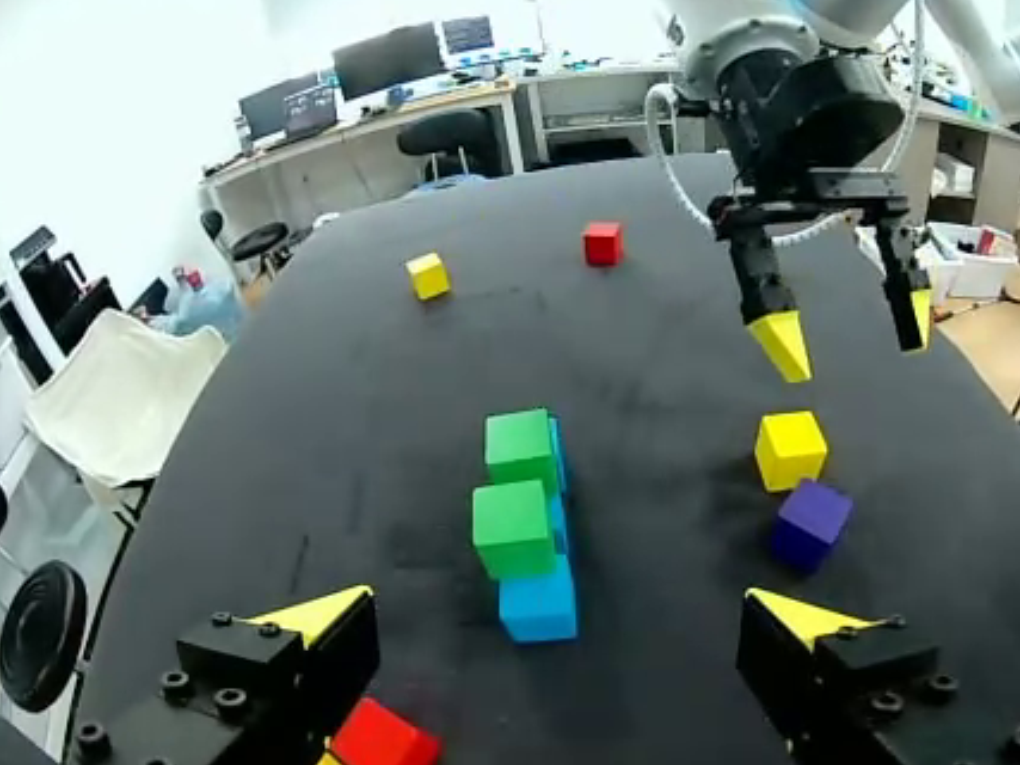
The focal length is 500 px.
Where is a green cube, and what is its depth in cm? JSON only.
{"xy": [514, 531], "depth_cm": 19.7}
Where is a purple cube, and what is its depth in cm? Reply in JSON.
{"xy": [810, 519], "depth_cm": 21.2}
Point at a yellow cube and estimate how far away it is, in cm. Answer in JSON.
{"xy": [789, 443], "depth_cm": 24.6}
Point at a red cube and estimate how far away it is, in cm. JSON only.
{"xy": [605, 235], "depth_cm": 44.6}
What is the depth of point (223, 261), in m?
2.22
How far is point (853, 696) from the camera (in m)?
0.06
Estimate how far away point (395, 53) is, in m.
2.18
